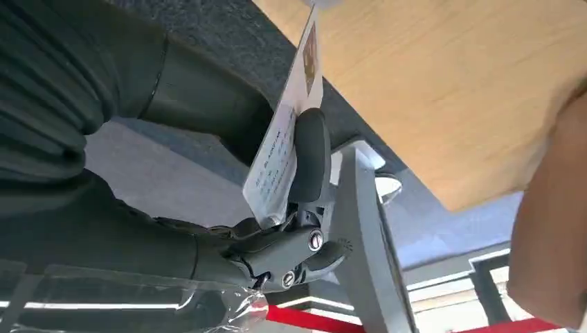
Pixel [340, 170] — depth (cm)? 139.7 cm
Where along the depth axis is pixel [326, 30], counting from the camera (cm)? 25.1 cm
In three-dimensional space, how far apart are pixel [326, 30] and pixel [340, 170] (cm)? 116.8 cm
